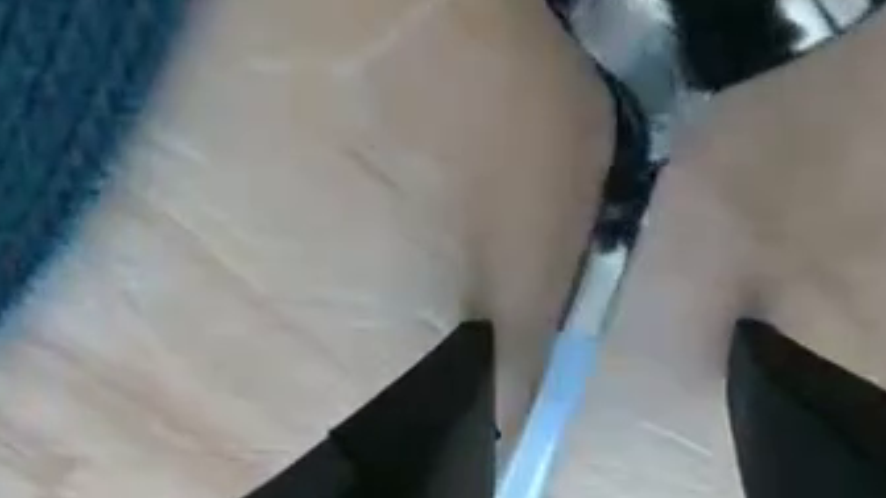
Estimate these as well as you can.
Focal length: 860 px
From the end effector fingertips to the spoon at pixel (607, 59) it is 0.04 m.
